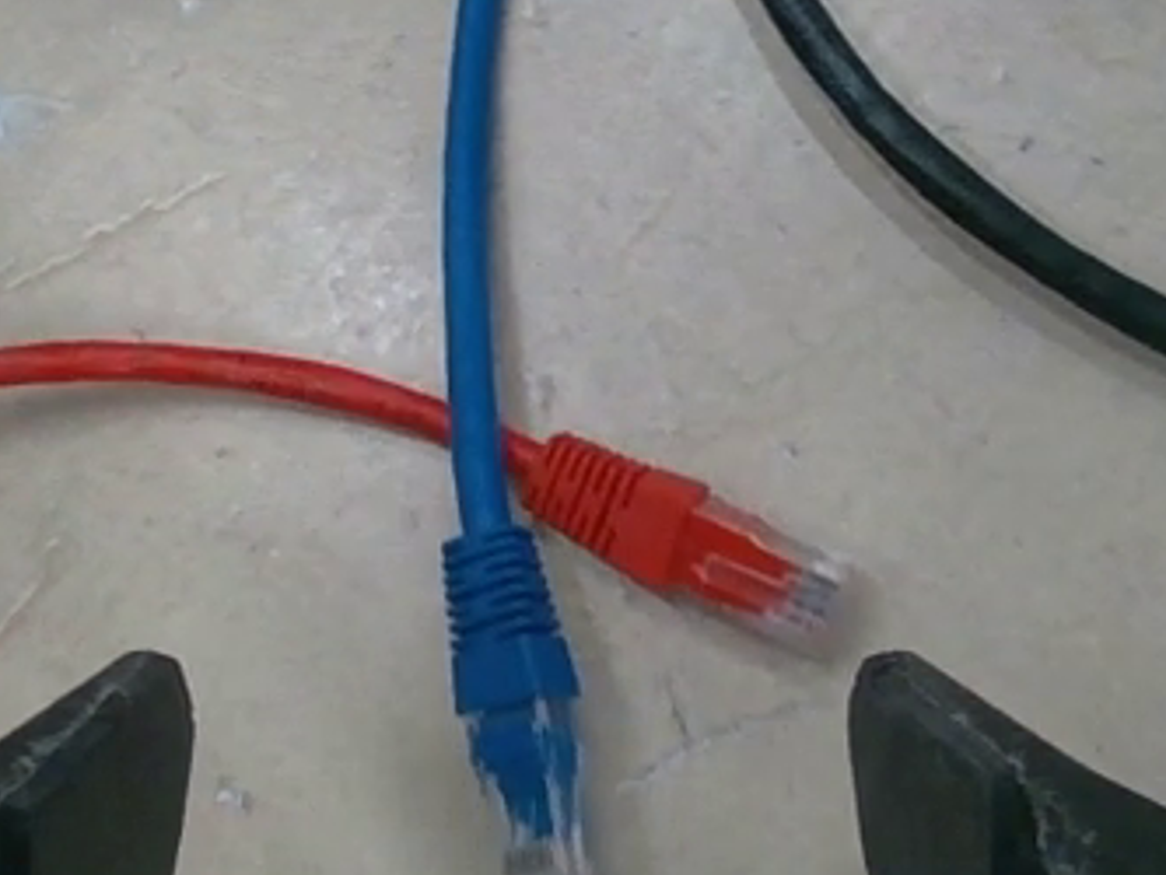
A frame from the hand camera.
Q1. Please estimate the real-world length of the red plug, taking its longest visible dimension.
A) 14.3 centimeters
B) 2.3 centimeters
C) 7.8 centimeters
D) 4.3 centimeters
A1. D)

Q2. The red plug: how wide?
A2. 1.4 centimeters

